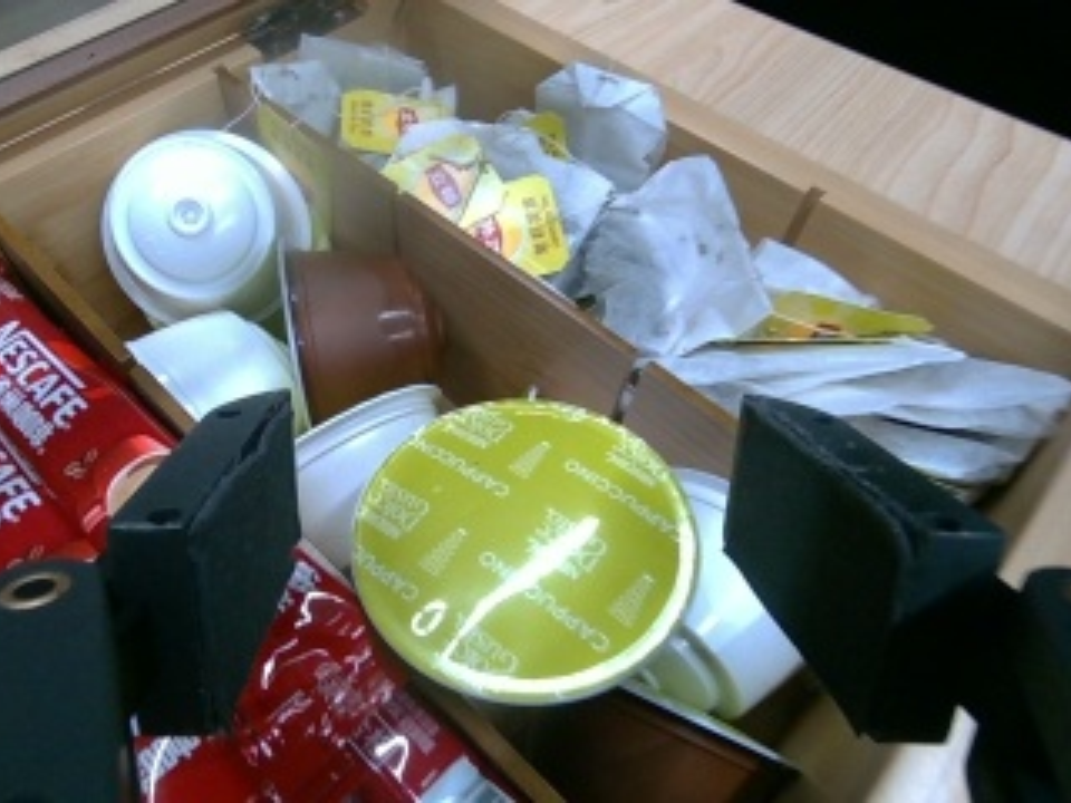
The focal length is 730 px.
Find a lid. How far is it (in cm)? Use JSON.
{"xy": [527, 543], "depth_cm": 10.9}
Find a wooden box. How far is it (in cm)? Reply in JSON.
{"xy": [35, 158], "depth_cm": 17.3}
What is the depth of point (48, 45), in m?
0.331
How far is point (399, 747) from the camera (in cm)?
10.4
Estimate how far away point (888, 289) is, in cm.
16.5
